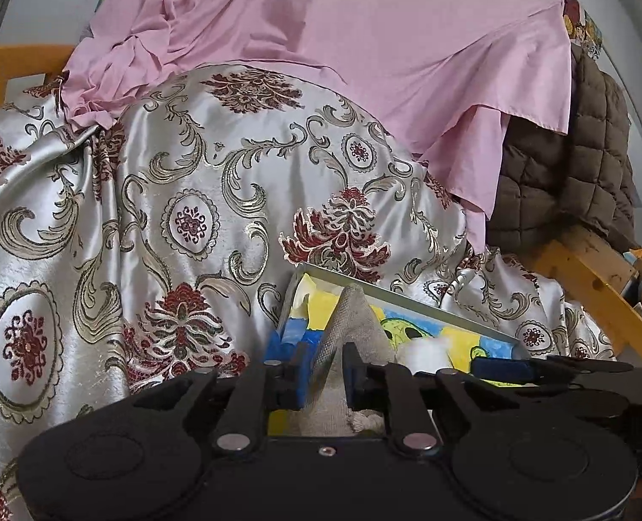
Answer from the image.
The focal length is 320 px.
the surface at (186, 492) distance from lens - 4.1 centimeters.
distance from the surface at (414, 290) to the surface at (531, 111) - 52.0 centimeters.
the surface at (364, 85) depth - 73.6 centimeters.
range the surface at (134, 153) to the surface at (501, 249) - 72.9 centimeters.
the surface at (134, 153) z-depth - 29.8 centimeters.
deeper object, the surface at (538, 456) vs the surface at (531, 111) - The surface at (531, 111).
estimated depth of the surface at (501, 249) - 65.6 centimeters.
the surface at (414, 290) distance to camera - 46.8 centimeters.
